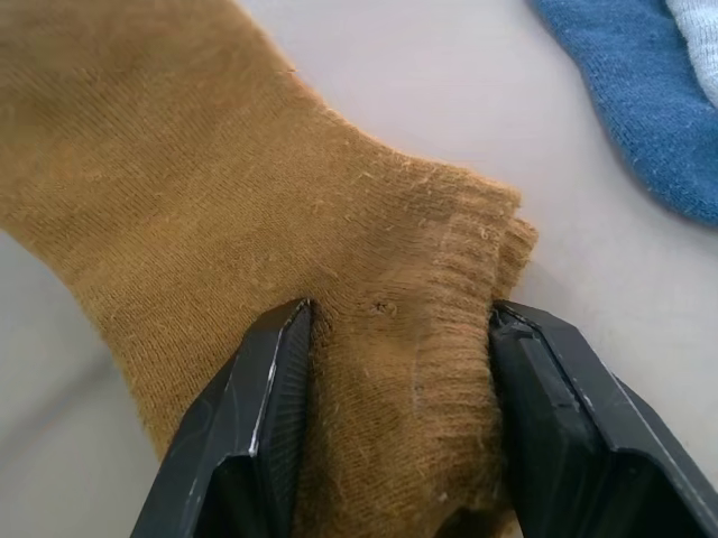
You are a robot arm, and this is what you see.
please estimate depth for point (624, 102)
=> Approximately 134 millimetres.
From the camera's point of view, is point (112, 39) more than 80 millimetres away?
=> yes
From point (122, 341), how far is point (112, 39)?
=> Looks like 80 millimetres.
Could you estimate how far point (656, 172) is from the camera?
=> It's about 122 millimetres away.
